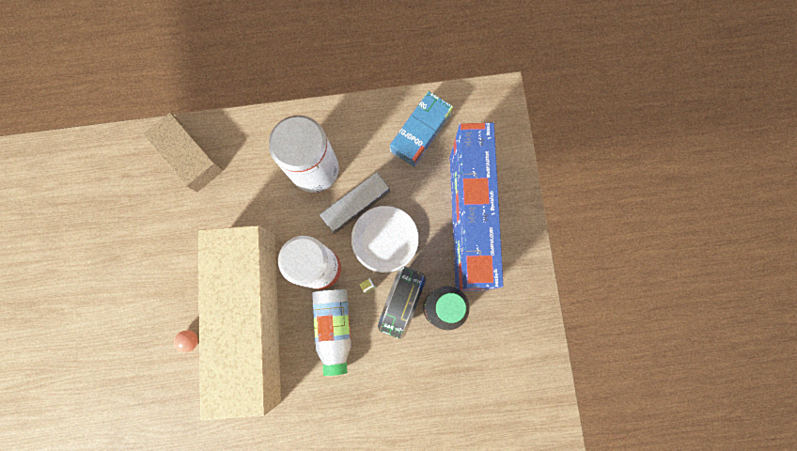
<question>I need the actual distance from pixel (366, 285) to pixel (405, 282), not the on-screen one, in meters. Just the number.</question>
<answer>0.056</answer>
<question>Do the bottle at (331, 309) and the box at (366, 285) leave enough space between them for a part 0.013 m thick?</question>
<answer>yes</answer>
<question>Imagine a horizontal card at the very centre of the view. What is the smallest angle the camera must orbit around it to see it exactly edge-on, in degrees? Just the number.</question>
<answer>81</answer>
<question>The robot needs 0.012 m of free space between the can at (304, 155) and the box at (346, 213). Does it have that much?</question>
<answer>yes</answer>
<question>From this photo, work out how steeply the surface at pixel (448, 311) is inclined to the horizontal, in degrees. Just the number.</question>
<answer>0</answer>
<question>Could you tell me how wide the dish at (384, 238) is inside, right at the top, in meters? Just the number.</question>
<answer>0.082</answer>
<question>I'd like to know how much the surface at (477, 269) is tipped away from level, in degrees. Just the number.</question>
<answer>0</answer>
